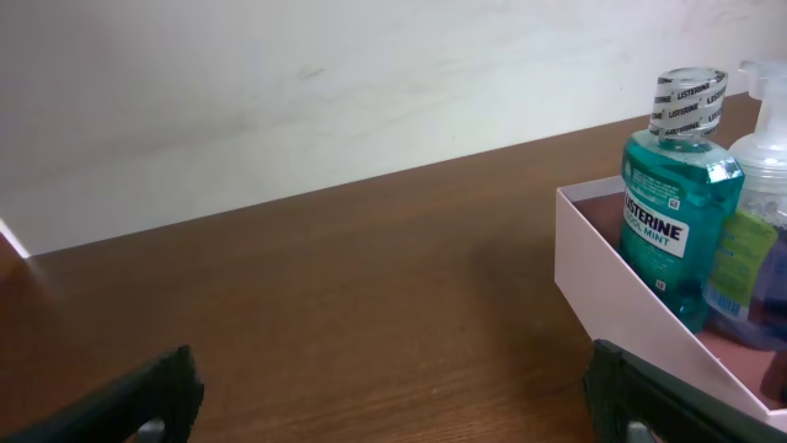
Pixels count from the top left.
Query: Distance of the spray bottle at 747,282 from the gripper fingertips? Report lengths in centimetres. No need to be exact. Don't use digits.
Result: Twenty-six centimetres.
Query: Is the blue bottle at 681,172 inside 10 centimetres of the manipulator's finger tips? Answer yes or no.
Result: No.
